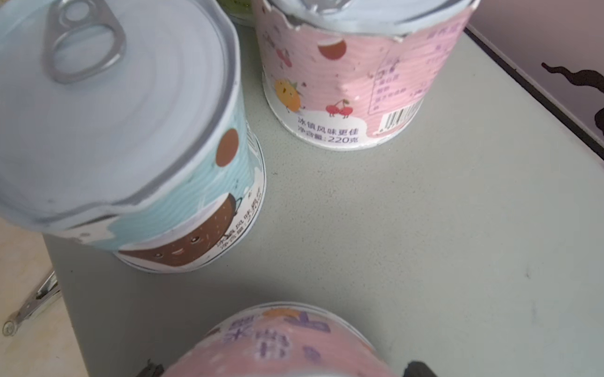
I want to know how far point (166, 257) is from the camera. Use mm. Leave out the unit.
97
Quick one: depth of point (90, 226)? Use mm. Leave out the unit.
66
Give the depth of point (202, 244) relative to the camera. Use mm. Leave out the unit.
101
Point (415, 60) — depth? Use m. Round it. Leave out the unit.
0.10
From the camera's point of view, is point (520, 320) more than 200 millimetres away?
no
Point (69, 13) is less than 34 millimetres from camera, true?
no
